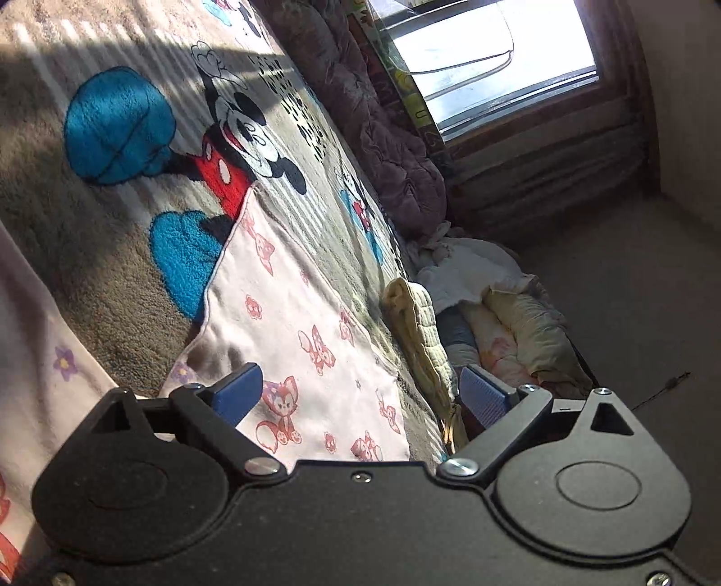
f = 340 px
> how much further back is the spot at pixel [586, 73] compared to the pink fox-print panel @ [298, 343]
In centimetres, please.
Roughly 115 centimeters
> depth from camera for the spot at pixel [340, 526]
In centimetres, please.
Roughly 4 centimeters
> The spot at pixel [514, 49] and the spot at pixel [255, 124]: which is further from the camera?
The spot at pixel [514, 49]
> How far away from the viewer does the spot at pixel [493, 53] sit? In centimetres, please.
Roughly 130 centimeters
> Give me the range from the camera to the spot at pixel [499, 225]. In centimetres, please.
Roughly 183 centimeters
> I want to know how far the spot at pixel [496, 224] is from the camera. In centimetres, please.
Roughly 183 centimeters
